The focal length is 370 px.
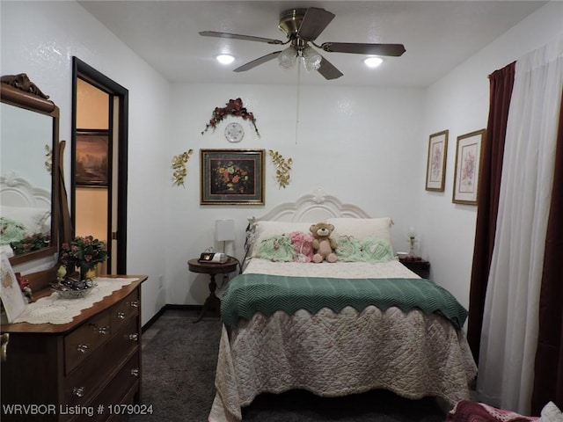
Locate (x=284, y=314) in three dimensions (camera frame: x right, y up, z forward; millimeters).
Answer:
(19, -651, 2322)

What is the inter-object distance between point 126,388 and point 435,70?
11.8 feet

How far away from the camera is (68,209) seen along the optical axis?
2174 millimetres

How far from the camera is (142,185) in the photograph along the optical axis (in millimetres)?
3420

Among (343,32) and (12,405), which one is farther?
(343,32)

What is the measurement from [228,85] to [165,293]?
95.2 inches

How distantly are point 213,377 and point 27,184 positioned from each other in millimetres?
1807

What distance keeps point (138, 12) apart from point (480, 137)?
264cm

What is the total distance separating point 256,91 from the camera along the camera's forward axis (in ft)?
13.4

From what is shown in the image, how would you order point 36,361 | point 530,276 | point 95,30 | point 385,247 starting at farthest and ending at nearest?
point 385,247, point 95,30, point 530,276, point 36,361

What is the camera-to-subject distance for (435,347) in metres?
2.32

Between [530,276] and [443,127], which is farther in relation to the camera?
[443,127]

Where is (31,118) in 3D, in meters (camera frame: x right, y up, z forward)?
(-1.27, 0.47, 1.87)

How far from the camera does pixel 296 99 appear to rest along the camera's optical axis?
411 cm

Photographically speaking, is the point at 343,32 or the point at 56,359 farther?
the point at 343,32

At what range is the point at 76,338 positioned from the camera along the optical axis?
1.57 metres

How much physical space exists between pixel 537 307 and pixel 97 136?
12.7 ft

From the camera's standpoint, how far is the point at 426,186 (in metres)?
4.00

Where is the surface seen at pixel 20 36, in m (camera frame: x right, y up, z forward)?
(-1.27, 0.85, 1.79)

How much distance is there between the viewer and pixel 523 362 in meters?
2.08

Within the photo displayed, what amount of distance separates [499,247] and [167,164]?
3.25 metres

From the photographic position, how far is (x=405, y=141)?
418 centimetres

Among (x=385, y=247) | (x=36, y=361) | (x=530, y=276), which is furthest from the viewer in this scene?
(x=385, y=247)
